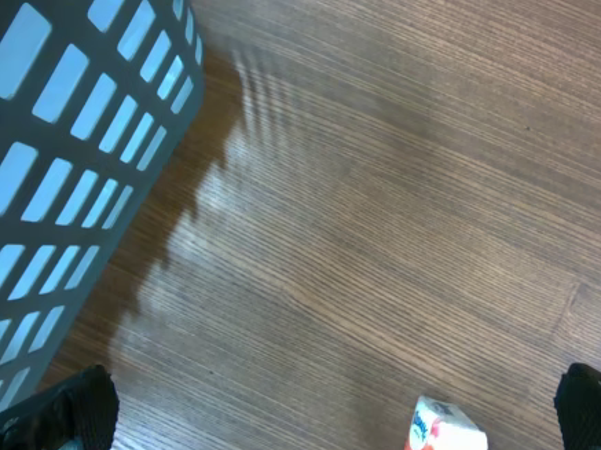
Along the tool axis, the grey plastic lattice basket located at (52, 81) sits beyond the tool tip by 7.9 centimeters.
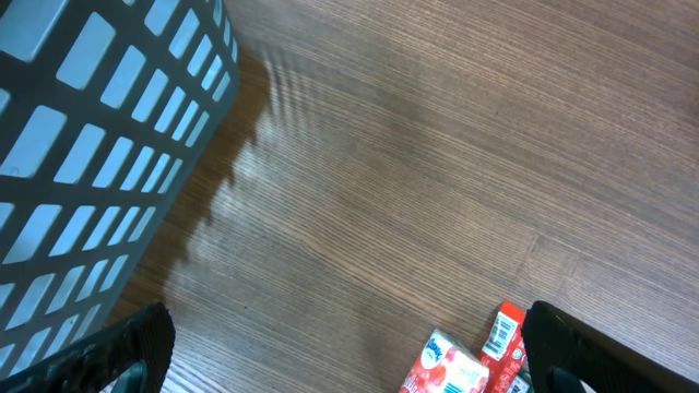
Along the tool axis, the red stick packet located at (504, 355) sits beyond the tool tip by 11.4 centimeters.
